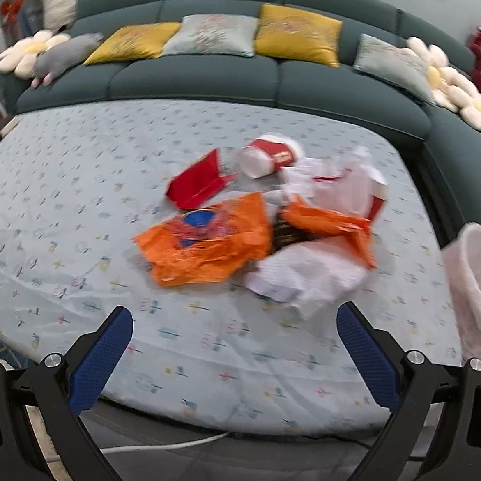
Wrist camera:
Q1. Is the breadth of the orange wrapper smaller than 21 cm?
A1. Yep.

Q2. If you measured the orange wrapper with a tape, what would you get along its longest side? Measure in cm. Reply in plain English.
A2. The actual length of the orange wrapper is close to 14 cm.

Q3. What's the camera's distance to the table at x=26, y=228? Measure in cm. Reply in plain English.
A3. The estimated depth of the table from the camera is 30 cm.

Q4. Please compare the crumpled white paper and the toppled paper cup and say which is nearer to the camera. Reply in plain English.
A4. Looking at the crumpled white paper and the toppled paper cup, the camera sits closer to the crumpled white paper.

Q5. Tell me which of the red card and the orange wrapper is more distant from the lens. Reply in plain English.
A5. For the red card versus the orange wrapper, the deeper object is the red card.

